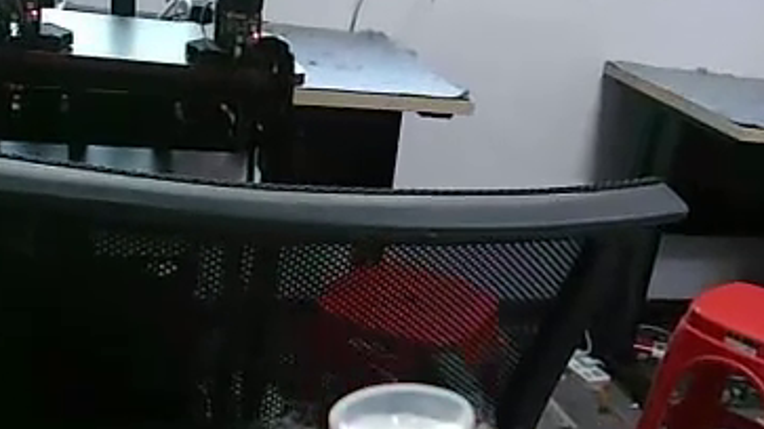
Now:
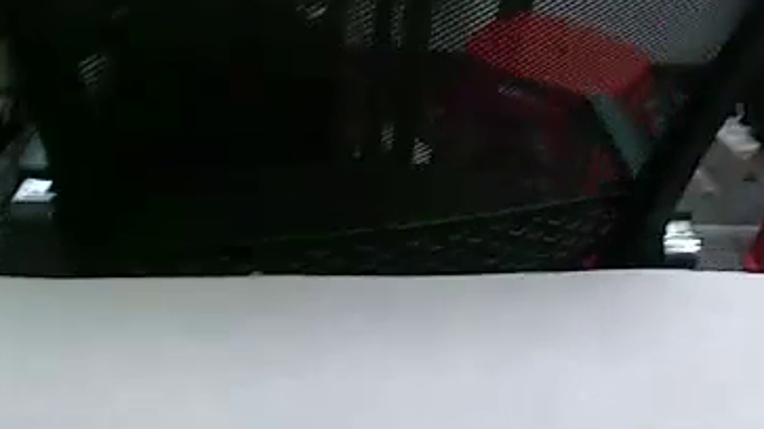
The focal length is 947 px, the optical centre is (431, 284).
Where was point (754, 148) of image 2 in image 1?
[605, 379]
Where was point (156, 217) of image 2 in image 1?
out of view
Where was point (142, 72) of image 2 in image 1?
out of view
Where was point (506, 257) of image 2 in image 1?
out of view
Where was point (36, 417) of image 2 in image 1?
out of view
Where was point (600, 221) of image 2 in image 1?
out of view
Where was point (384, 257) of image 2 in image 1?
out of view
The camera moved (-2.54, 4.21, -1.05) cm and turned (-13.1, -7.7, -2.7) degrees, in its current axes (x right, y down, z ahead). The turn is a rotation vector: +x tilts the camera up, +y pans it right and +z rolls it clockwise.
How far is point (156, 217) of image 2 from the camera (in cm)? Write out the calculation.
In image 1: out of view, so can't triangulate
Depth ≈ 62.7 cm
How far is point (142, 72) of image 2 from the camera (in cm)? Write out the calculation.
In image 1: out of view, so can't triangulate
Depth ≈ 54.5 cm
